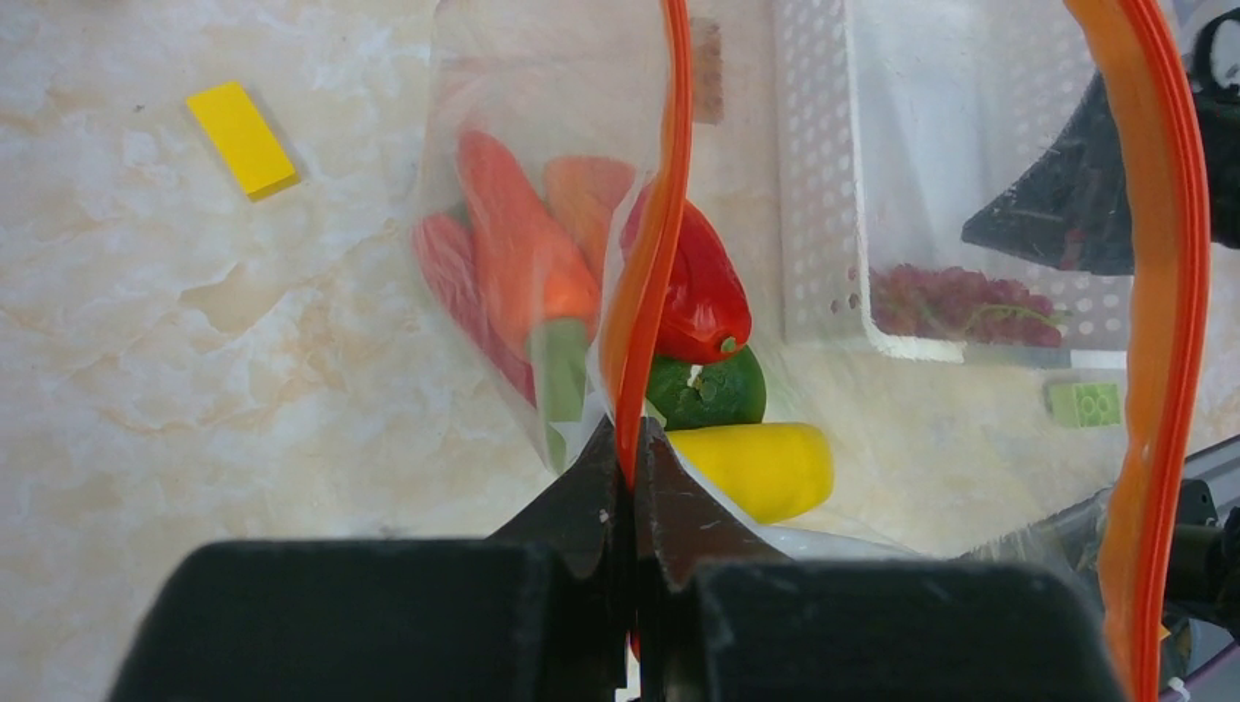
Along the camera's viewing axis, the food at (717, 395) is 25.4 centimeters out.
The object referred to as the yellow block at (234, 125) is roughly 5.3 centimeters long.
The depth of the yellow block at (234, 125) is 28.9 centimeters.
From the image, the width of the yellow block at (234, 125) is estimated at 2.4 centimeters.
